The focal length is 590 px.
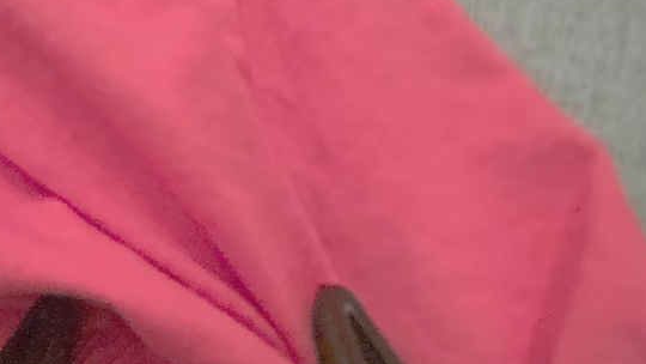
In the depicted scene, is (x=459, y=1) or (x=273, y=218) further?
(x=459, y=1)

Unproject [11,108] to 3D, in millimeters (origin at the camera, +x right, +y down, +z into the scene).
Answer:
(-53, -13, 96)

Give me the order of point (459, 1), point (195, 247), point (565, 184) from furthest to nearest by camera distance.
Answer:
1. point (459, 1)
2. point (565, 184)
3. point (195, 247)

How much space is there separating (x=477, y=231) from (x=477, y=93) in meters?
0.027

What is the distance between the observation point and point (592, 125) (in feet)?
0.447

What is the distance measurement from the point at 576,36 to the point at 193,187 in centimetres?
9.3

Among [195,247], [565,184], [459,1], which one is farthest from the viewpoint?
[459,1]

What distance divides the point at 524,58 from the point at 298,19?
4.9 centimetres

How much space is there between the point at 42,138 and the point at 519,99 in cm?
9.0

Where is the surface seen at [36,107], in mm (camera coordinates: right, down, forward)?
(-49, -14, 97)

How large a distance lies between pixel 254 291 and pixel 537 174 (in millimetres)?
60

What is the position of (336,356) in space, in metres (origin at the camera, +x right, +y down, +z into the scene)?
(0.002, 0.026, 0.090)

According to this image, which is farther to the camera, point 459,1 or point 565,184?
point 459,1

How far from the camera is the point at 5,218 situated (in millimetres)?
89

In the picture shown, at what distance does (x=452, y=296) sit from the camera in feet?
0.377

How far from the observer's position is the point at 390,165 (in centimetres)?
12.1

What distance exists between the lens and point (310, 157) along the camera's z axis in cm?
12.0

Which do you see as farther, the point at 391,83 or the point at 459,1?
the point at 459,1

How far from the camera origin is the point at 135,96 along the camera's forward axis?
0.096m

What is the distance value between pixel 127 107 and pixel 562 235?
0.083 m

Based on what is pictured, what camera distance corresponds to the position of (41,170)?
94 millimetres

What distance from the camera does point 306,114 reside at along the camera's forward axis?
0.122 metres

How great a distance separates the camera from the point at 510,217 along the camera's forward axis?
12.2 cm
